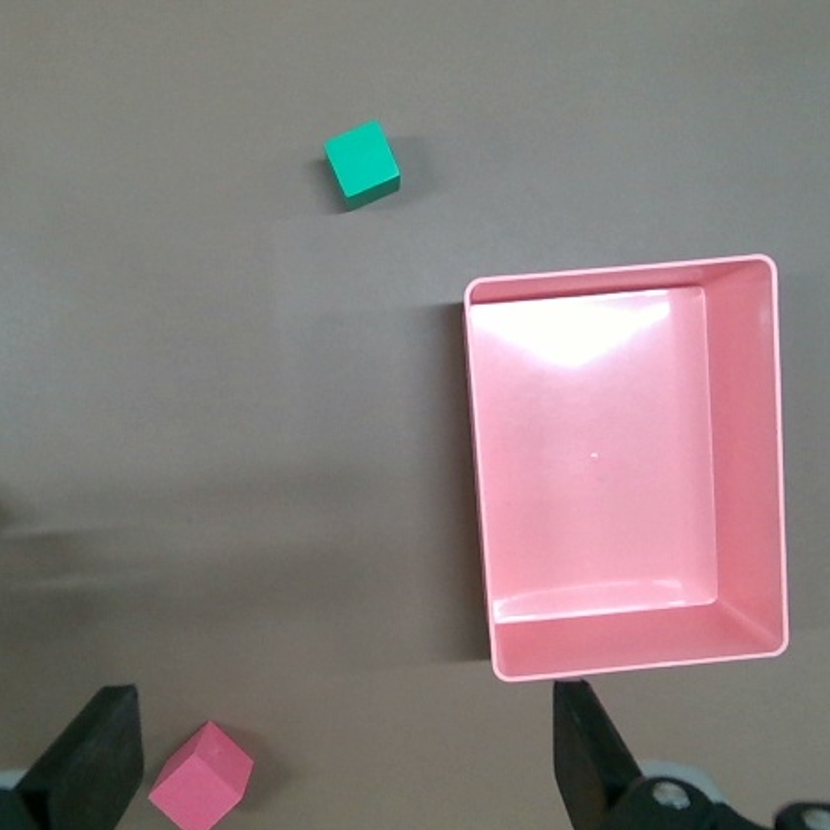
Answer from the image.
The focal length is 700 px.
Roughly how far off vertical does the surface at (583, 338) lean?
Roughly 90 deg.
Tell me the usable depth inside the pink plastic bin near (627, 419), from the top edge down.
Roughly 3.6 inches.
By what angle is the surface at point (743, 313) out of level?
Roughly 86 deg.
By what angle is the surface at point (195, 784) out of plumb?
Roughly 88 deg.
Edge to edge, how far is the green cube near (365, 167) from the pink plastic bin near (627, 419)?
Roughly 4.1 inches.
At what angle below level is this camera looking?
Roughly 85 deg.
